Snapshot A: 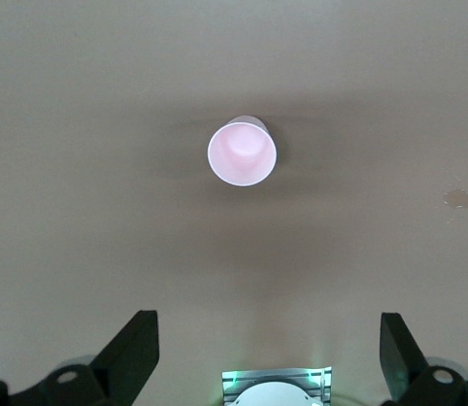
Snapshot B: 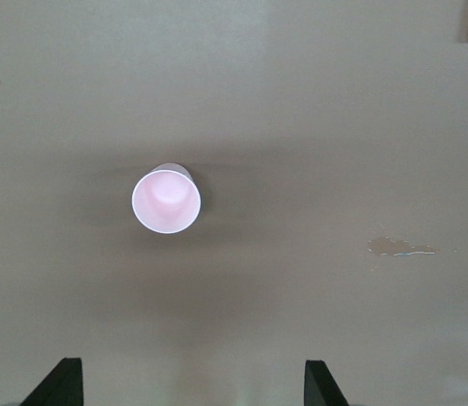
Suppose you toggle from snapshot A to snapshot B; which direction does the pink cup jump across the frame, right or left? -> left
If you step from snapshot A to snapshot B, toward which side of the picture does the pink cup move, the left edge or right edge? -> left edge
